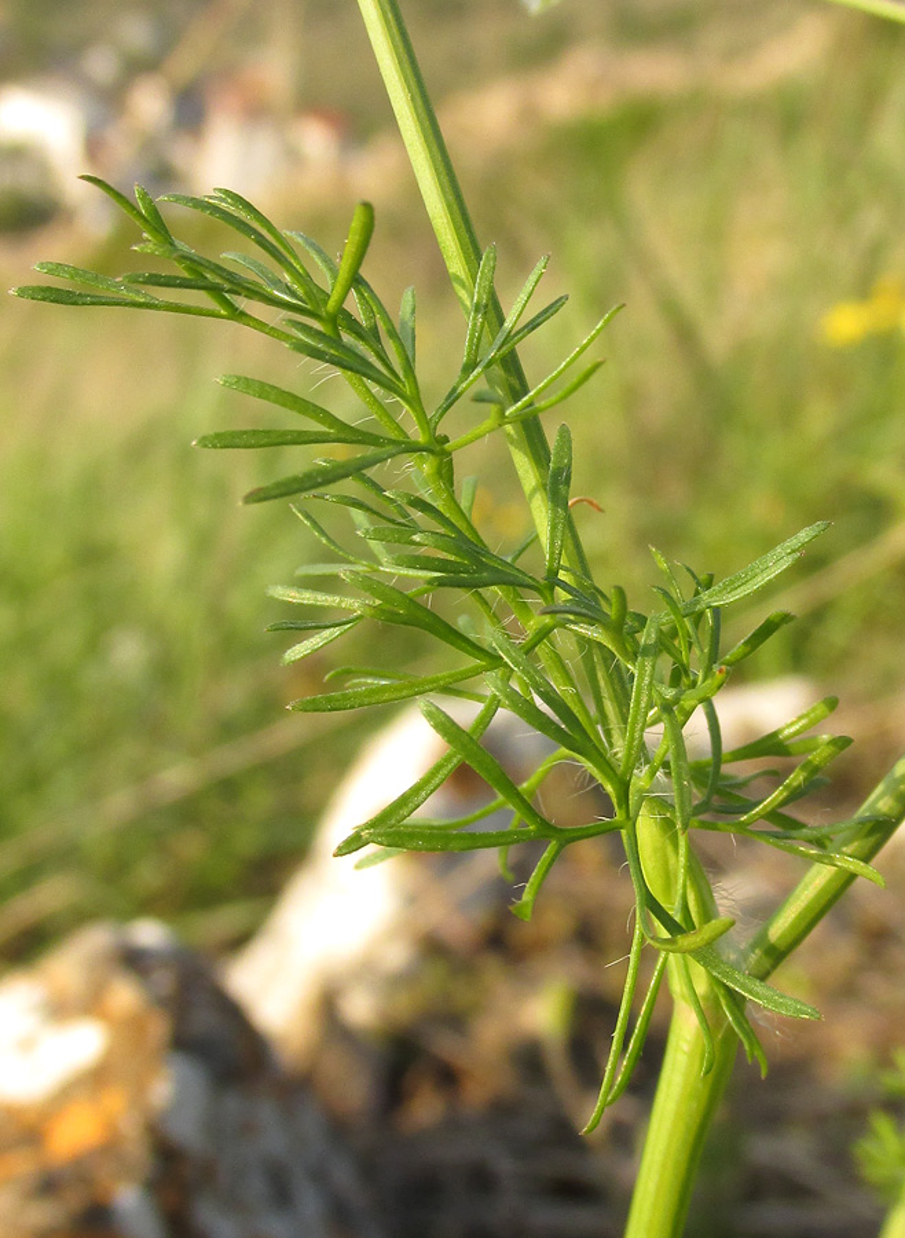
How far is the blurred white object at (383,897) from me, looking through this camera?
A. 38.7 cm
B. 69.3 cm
A. 38.7 cm
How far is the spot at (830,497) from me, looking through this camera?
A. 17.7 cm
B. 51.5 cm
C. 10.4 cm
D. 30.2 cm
B. 51.5 cm
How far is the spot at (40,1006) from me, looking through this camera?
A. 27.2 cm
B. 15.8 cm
A. 27.2 cm
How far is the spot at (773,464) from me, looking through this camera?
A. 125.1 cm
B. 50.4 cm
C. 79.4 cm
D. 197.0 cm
B. 50.4 cm
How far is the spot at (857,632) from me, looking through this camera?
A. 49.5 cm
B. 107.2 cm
A. 49.5 cm
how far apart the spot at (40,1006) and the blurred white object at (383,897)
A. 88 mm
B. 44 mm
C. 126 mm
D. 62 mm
C. 126 mm
